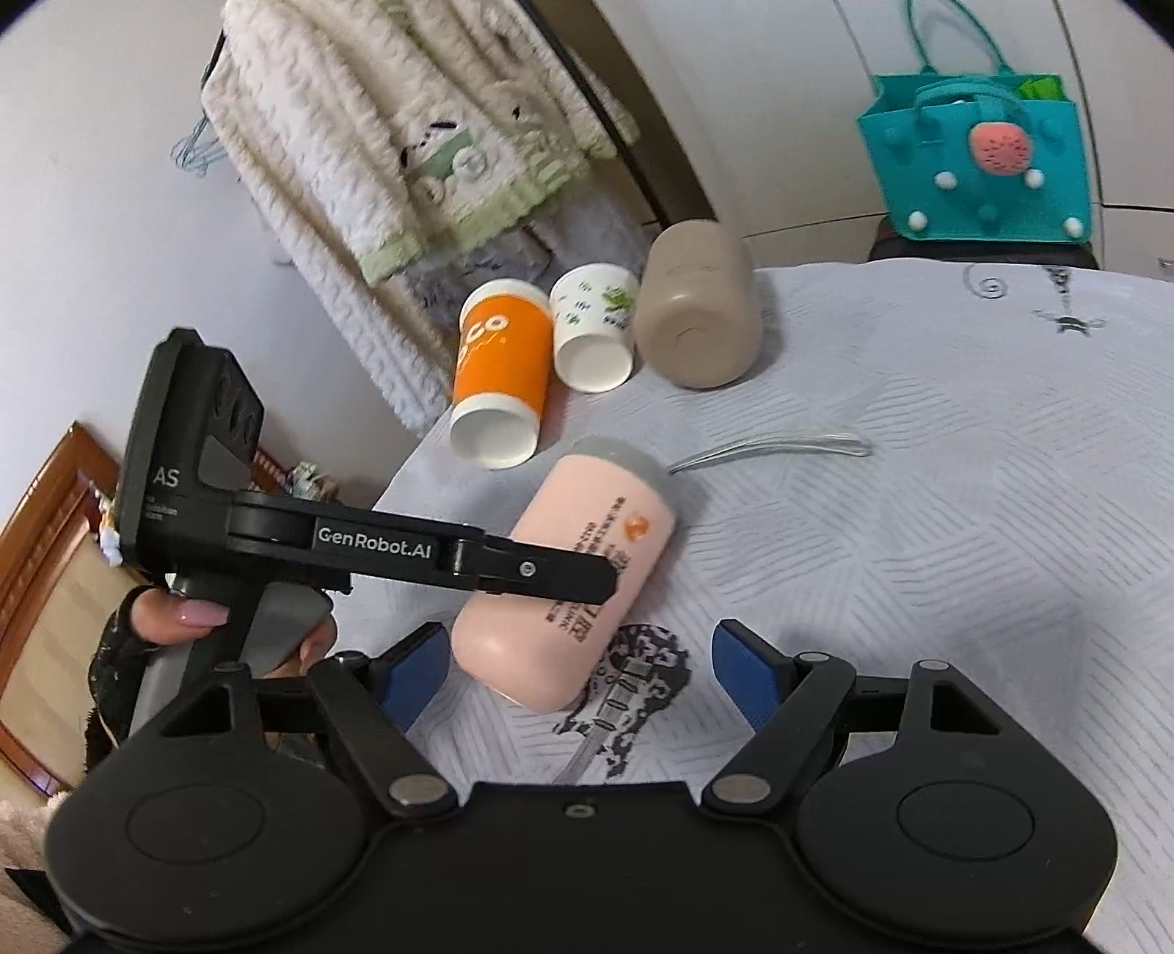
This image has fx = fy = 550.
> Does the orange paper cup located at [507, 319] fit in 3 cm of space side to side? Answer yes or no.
no
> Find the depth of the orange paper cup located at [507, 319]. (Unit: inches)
~14.9 in
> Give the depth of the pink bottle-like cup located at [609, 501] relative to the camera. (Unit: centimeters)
~20.1 cm
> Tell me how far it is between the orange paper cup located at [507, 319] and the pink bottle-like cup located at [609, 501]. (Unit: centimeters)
~23.1 cm
